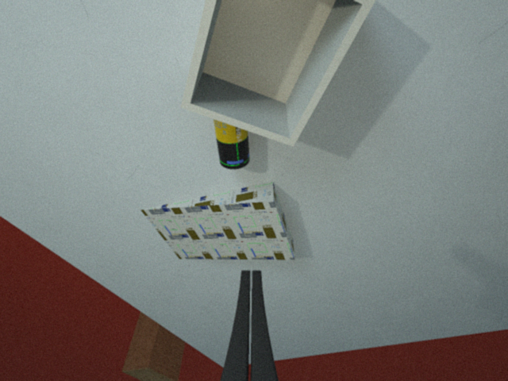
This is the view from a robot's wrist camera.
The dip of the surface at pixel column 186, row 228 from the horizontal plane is 11 degrees.
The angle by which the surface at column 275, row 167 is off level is 0 degrees.
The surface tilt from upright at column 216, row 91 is 0 degrees.
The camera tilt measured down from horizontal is 48 degrees.
